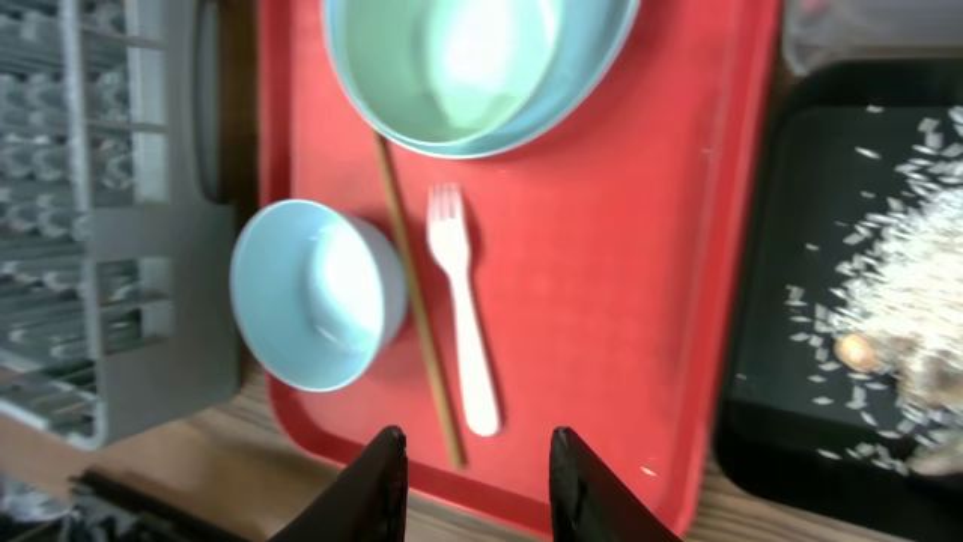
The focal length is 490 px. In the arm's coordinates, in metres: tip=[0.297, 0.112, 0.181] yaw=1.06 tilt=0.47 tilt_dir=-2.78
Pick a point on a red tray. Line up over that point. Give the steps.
Red tray: pixel (610, 204)
Where the gripper would land: (604, 291)
Gap right in the picture ≈ 0.002 m
Gap up in the picture ≈ 0.048 m
Picture right, in the arm's axes = (cos(yaw), sin(yaw)) = (cos(1.06), sin(1.06)) = (0.489, 0.872)
Picture up, in the arm's axes = (-sin(yaw), cos(yaw)) = (-0.872, 0.489)
Move = gap right · picture right + gap up · picture up = 0.002 · (0.489, 0.872) + 0.048 · (-0.872, 0.489) = (-0.041, 0.025) m
New position = tip + move = (0.297, 0.112) + (-0.041, 0.025) = (0.256, 0.137) m
Distance to move = √((-0.041)² + 0.025²) = 0.048 m
Lined up already (within 0.02 m)? 0.048 ≥ 0.02, so no
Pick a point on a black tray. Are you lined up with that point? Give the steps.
Black tray: pixel (774, 426)
Where the gripper would land: (604, 291)
Gap right in the picture ≈ 0.087 m
Gap up in the picture ≈ -0.063 m
Picture right, in the arm's axes = (cos(yaw), sin(yaw)) = (cos(1.06), sin(1.06)) = (0.489, 0.872)
Picture up, in the arm's axes = (-sin(yaw), cos(yaw)) = (-0.872, 0.489)
Move = gap right · picture right + gap up · picture up = 0.087 · (0.489, 0.872) + (-0.063) · (-0.872, 0.489) = (0.097, 0.045) m
New position = tip + move = (0.297, 0.112) + (0.097, 0.045) = (0.394, 0.157) m
Distance to move = √(0.097² + 0.045²) = 0.107 m
Lined up (within 0.02 m)? 0.107 ≥ 0.02, so no
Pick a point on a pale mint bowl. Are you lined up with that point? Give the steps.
Pale mint bowl: pixel (319, 292)
Where the gripper would land: (604, 291)
Gap right in the picture ≈ -0.199 m
Gap up in the picture ≈ -0.015 m
Picture right, in the arm's axes = (cos(yaw), sin(yaw)) = (cos(1.06), sin(1.06)) = (0.489, 0.872)
Picture up, in the arm's axes = (-sin(yaw), cos(yaw)) = (-0.872, 0.489)
Move = gap right · picture right + gap up · picture up = -0.199 · (0.489, 0.872) + (-0.015) · (-0.872, 0.489) = (-0.084, -0.181) m
New position = tip + move = (0.297, 0.112) + (-0.084, -0.181) = (0.213, -0.069) m
Distance to move = √((-0.084)² + (-0.181)²) = 0.200 m
Lined up (within 0.02 m)? 0.200 ≥ 0.02, so no
